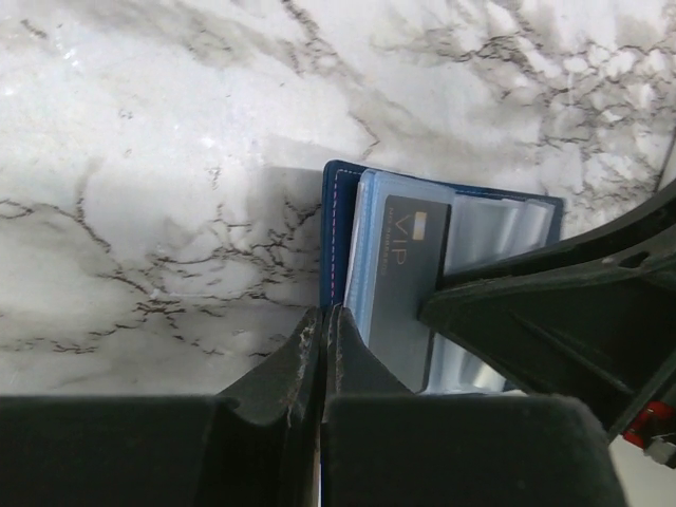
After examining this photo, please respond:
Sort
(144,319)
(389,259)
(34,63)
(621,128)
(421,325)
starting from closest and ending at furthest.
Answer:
(34,63), (144,319), (389,259), (421,325), (621,128)

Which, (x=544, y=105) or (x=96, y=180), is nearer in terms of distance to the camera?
(x=96, y=180)

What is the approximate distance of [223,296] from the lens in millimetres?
160

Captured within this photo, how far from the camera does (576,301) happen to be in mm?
153

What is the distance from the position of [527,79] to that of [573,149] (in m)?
0.056

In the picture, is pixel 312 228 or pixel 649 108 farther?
pixel 649 108

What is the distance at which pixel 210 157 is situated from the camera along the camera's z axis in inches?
5.98

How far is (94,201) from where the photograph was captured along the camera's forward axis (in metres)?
0.136

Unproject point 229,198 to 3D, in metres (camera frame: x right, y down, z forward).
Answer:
(-0.037, -0.019, 0.157)

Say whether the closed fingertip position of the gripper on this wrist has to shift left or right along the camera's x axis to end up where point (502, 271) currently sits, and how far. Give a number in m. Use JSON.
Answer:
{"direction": "right", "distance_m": 0.072}

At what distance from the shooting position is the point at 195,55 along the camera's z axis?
0.145 m

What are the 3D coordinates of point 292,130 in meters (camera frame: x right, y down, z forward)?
(-0.016, -0.044, 0.166)

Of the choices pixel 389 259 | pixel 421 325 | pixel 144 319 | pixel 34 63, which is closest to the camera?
pixel 34 63

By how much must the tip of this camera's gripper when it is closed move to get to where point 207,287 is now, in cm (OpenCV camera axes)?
(-4.2, -0.9, 0.8)

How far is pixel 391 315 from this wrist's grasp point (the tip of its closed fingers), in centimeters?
3.6

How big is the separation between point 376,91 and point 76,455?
17.4 cm

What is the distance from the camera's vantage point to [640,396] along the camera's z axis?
5.85 inches

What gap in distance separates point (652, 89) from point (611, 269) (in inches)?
9.06

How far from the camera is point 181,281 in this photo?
152 millimetres

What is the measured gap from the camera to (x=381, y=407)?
0.033 meters

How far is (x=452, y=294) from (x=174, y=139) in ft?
0.374

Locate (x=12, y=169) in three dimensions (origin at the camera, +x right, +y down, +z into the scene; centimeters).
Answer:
(-8.7, -2.2, 12.4)

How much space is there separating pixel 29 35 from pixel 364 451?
14.3 cm

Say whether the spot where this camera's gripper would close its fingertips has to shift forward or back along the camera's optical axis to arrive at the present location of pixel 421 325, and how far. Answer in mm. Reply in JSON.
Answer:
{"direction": "forward", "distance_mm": 44}

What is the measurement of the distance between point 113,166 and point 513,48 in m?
0.191

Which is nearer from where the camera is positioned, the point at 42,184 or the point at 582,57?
the point at 42,184

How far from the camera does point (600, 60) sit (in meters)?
0.263
